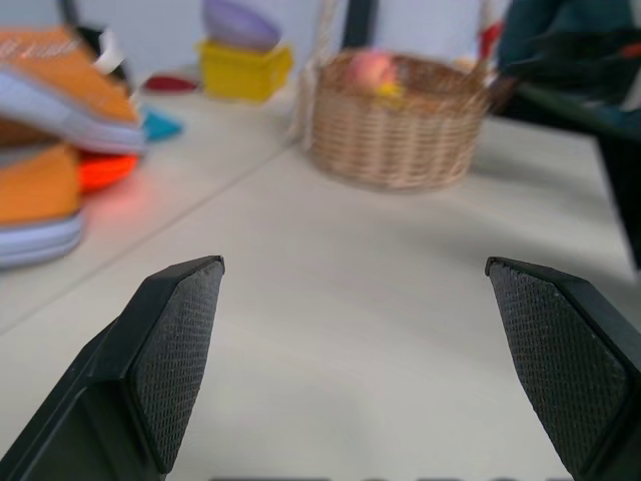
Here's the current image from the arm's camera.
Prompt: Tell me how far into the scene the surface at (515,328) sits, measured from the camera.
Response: Along the camera's viewing axis, the surface at (515,328) is 0.091 m out.

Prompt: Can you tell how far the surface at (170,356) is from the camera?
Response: The surface at (170,356) is at a depth of 0.070 m.

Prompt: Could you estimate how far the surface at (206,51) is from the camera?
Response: The surface at (206,51) lies at roughly 0.601 m from the camera.

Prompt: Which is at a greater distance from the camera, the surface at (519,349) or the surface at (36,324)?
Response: Looking at the surface at (519,349) and the surface at (36,324), the one further back is the surface at (36,324).

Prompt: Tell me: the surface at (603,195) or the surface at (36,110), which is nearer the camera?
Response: Weighing the surface at (603,195) against the surface at (36,110) for camera distance, the nearer is the surface at (36,110).

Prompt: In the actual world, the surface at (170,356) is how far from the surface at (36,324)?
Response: The segment joining the surface at (170,356) and the surface at (36,324) has a length of 0.225 m.

